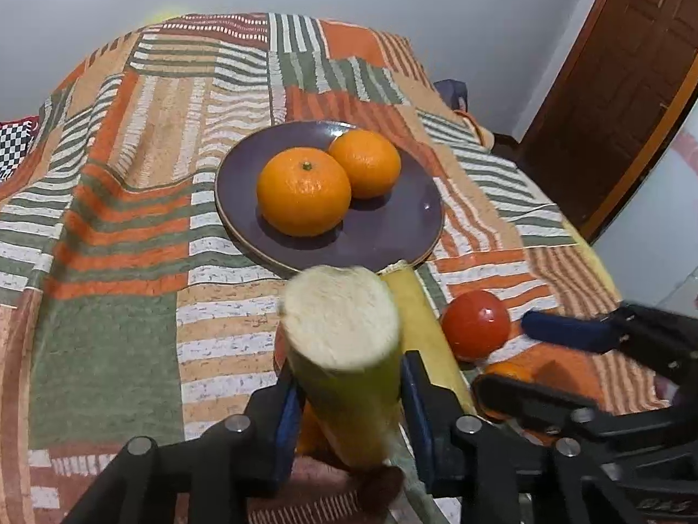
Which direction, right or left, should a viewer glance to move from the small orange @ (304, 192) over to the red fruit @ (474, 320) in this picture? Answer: right
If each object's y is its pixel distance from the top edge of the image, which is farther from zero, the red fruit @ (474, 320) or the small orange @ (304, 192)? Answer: the red fruit
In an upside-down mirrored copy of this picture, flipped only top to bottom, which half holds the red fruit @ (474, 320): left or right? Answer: right
